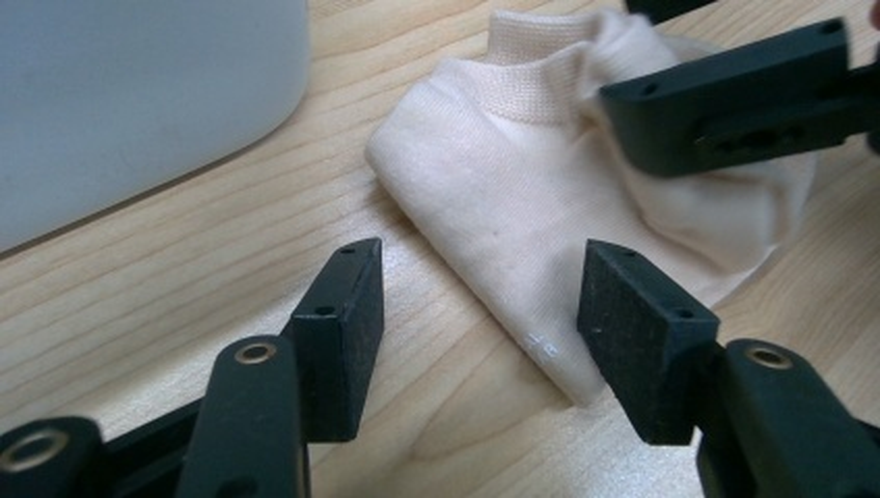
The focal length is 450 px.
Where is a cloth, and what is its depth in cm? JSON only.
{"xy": [497, 160], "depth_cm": 10.4}
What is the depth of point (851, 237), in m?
0.146
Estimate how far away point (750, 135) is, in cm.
8.0
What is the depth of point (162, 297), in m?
0.103
